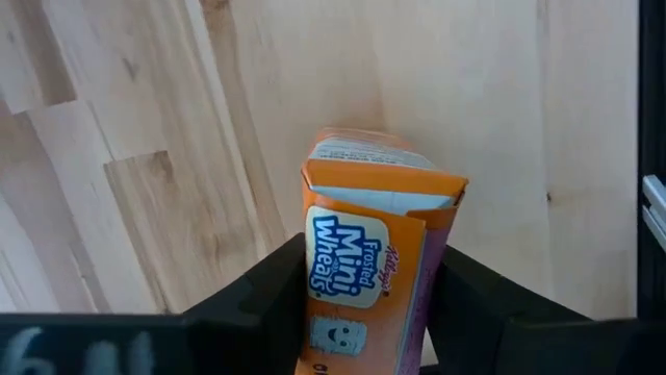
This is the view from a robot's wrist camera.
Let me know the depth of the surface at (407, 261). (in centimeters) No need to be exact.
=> Roughly 7 cm.
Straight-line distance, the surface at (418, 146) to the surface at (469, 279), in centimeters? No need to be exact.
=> Roughly 14 cm.
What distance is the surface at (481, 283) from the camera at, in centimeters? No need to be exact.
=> Roughly 7 cm.
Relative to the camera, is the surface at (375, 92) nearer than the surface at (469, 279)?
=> No.
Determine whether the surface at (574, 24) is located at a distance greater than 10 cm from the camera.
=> Yes.
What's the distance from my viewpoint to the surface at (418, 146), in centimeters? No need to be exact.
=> Roughly 20 cm.
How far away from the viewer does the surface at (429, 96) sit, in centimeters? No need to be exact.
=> Roughly 19 cm.
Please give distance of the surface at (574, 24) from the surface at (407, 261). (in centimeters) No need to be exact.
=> Roughly 19 cm.
